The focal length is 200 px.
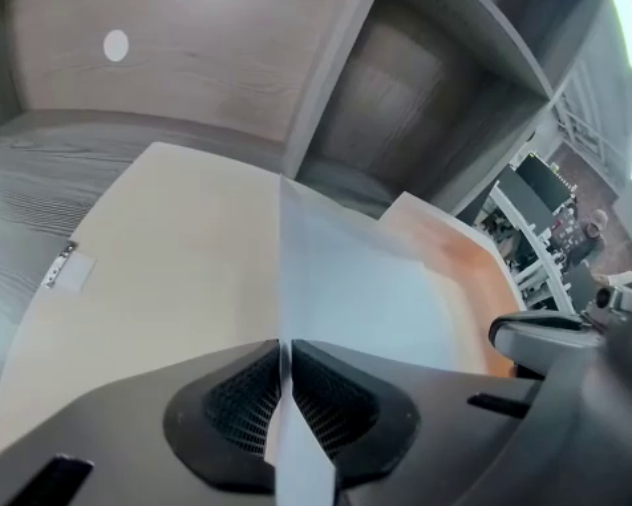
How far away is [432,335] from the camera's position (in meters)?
0.196

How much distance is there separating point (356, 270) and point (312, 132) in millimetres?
140

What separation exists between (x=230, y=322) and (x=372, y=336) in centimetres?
11.6

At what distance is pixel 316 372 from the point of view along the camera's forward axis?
0.286 feet

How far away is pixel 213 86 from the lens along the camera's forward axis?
0.211 metres

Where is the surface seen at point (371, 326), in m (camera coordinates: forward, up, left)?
(0.169, -0.063, -0.048)

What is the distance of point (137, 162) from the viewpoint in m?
0.141

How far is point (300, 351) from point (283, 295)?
2.26 inches

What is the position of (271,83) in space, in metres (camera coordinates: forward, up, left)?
(0.223, 0.240, 0.055)

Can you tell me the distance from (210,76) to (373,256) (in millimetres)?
326

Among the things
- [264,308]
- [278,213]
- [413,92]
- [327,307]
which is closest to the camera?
[264,308]

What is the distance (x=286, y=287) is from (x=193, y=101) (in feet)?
1.012

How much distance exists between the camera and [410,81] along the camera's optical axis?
0.235 meters

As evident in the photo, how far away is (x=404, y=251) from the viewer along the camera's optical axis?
0.260m

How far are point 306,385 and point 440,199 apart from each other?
33.8 centimetres

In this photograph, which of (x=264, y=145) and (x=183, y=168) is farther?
(x=264, y=145)

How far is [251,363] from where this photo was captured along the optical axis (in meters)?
0.081

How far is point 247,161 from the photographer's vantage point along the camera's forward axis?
9.29 inches

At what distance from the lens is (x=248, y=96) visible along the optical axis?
0.765 feet

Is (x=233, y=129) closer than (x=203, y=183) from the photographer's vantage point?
No

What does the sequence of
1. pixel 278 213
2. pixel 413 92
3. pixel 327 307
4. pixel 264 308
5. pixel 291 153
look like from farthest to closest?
1. pixel 413 92
2. pixel 291 153
3. pixel 278 213
4. pixel 327 307
5. pixel 264 308

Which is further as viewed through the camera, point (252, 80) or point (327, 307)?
point (252, 80)

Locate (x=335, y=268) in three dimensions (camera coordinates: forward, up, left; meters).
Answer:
(0.181, -0.014, -0.017)
